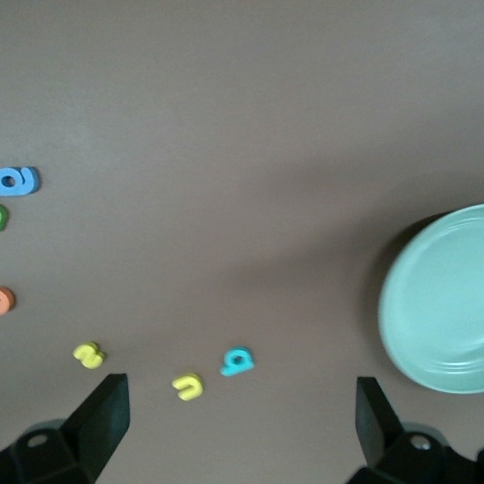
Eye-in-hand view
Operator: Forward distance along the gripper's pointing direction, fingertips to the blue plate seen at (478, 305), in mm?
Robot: Approximately 232 mm
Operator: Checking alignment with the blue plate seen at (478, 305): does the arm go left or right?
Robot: Right
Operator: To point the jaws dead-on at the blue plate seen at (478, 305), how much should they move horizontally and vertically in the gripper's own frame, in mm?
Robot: 226 mm right; 31 mm down
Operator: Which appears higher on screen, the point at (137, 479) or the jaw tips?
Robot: The jaw tips
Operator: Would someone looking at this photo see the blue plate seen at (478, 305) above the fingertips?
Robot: Yes
